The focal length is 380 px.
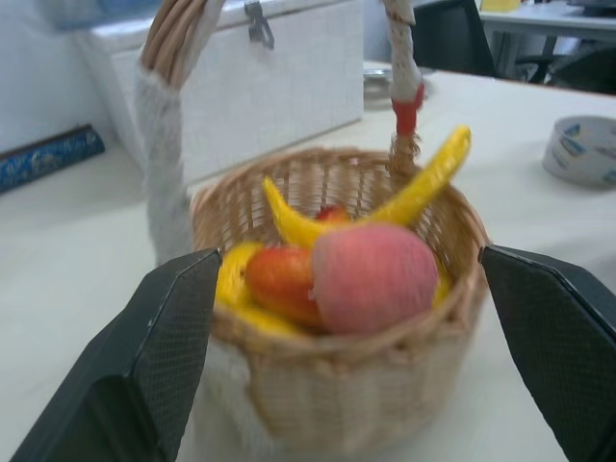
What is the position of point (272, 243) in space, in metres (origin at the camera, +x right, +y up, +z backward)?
(-0.030, -0.009, -0.321)

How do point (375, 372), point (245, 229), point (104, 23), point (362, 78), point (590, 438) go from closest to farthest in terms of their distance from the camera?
point (590, 438)
point (375, 372)
point (245, 229)
point (104, 23)
point (362, 78)

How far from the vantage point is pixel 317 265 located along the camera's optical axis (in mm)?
181

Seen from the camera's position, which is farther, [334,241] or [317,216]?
[317,216]

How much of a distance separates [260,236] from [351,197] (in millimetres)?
82

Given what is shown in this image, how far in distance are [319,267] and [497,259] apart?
0.312ft

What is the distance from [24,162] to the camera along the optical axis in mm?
516

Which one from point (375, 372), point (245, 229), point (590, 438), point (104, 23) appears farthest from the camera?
point (104, 23)

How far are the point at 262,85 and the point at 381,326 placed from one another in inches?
15.07

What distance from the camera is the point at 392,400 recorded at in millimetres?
175

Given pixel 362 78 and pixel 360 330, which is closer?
pixel 360 330

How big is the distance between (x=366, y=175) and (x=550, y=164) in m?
0.281

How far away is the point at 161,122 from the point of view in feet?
0.408

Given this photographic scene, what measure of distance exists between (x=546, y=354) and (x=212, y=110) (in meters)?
0.441

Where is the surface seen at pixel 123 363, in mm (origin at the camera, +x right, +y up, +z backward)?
(-28, -20, -56)

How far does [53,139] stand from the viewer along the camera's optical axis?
0.547 metres

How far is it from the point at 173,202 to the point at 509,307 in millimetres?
110

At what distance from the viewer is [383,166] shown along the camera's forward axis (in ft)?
0.950

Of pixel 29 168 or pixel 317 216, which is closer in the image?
pixel 317 216

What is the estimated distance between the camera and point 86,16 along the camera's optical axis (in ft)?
1.338

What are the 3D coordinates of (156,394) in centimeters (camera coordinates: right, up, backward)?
(-2.5, -2.7, -6.2)

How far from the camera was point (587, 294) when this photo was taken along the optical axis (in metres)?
0.067

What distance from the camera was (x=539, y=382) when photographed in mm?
76
